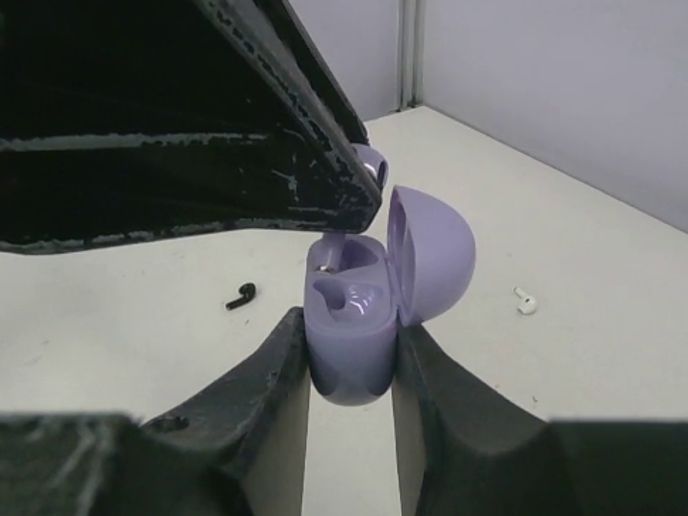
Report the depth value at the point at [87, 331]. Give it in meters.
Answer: 0.466m
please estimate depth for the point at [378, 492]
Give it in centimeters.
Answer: 34.0cm
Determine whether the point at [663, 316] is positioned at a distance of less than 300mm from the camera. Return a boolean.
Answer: false
